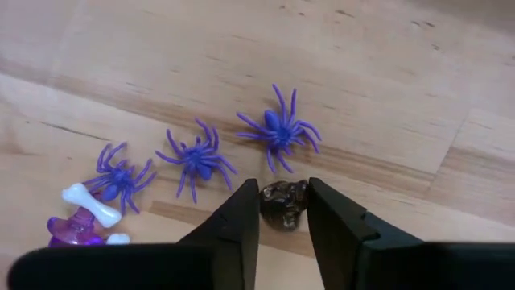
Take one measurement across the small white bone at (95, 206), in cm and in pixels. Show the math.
True span ≈ 2.5 cm
Edges: (68, 188), (117, 221)
Apparent span = √((117 - 68)² + (221 - 188)²) = 59 px
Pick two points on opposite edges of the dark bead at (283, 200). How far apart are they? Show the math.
True span ≈ 2.2 cm
Edges: (283, 181), (283, 230)
Apparent span = 230 - 181 = 49 px
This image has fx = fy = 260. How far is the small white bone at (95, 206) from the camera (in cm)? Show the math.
Distance = focal length × true span / apparent span = 260 × 2.5 / 59 = 11.0 cm
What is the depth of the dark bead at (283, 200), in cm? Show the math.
Distance = focal length × true span / apparent span = 260 × 2.2 / 49 = 11.7 cm
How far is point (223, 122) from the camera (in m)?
0.11
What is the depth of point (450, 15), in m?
0.10
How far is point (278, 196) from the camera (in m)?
0.11
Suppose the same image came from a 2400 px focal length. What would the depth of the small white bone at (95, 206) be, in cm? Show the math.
Distance = focal length × true span / apparent span = 2400 × 2.5 / 59 = 101.7 cm
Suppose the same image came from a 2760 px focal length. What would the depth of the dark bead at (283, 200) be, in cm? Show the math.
Distance = focal length × true span / apparent span = 2760 × 2.2 / 49 = 123.9 cm
